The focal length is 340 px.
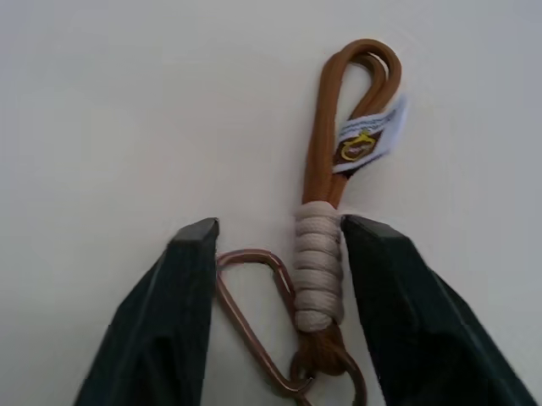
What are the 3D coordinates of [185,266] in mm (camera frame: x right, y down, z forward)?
(-17, 13, 70)

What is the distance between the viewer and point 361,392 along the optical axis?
0.09 metres

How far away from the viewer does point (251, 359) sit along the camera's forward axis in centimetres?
9.3

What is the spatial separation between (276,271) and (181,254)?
0.04 m

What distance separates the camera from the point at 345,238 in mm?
95

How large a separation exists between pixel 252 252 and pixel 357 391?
0.05 m

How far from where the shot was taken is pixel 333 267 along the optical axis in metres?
0.10

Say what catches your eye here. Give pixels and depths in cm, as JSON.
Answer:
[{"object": "brown corded keychain", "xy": [327, 238], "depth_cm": 9.7}]

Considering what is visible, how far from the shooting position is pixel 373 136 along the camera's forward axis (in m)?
0.10

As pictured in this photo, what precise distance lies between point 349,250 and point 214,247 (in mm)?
37

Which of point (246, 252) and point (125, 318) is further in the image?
point (246, 252)

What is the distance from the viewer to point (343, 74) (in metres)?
0.12

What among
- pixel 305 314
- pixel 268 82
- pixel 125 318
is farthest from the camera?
pixel 268 82

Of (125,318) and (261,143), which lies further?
(261,143)

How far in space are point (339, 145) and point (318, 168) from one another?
0.01m

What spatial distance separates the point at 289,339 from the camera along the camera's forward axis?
0.311 ft

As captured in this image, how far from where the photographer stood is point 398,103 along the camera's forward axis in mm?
111

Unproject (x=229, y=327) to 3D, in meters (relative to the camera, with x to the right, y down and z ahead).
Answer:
(-0.011, 0.036, 0.096)
